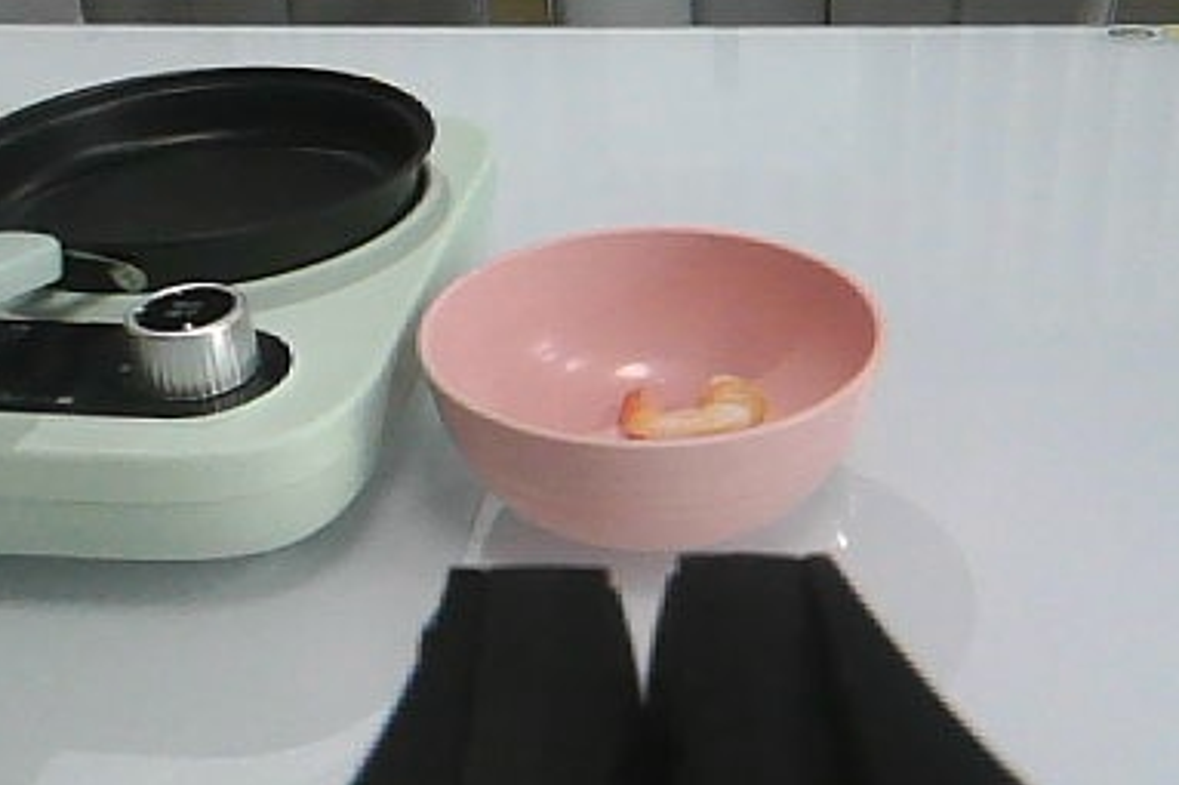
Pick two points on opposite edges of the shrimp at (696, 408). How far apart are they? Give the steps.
Physical size: about 4.5 cm
Endpoints: (619, 421), (765, 397)
Apparent size = sqrt((765 - 619)^2 + (421 - 397)^2) = 148 px
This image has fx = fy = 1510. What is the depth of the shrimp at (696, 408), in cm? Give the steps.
Distance = focal length * physical size / apparent size = 1510 * 4.5 / 148 = 45.9 cm
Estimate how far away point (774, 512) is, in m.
0.399
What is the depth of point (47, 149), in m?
0.550
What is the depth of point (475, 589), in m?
0.108
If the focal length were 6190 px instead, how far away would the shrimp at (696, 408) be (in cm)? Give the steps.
Distance = focal length * physical size / apparent size = 6190 * 4.5 / 148 = 188.2 cm
